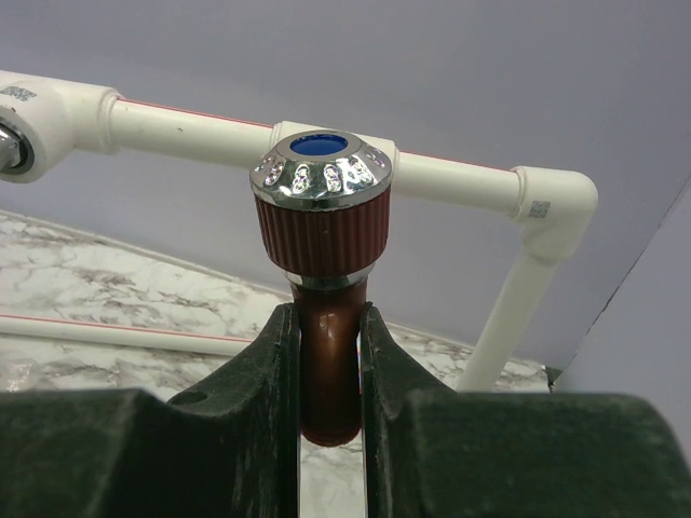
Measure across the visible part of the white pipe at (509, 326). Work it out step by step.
Real size ~ 2.4 cm
Endpoints: (489, 317), (522, 333)
Size in pixels = sqrt((522 - 489)**2 + (333 - 317)**2) = 37 px
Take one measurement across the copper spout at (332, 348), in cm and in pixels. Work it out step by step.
Real size ~ 4.7 cm
Endpoints: (329, 290), (338, 444)
Size in pixels = sqrt((338 - 329)**2 + (444 - 290)**2) = 154 px
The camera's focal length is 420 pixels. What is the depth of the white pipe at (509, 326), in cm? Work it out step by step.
Distance = focal length * real size / size in pixels = 420 * 2.4 / 37 = 27.2 cm
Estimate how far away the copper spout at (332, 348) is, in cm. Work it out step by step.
Distance = focal length * real size / size in pixels = 420 * 4.7 / 154 = 12.8 cm
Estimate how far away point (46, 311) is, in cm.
59.3
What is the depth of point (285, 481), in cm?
10.6
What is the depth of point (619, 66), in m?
0.463
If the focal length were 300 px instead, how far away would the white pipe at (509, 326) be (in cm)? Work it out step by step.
Distance = focal length * real size / size in pixels = 300 * 2.4 / 37 = 19.5 cm
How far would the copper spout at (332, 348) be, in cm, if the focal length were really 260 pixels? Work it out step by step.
Distance = focal length * real size / size in pixels = 260 * 4.7 / 154 = 7.9 cm
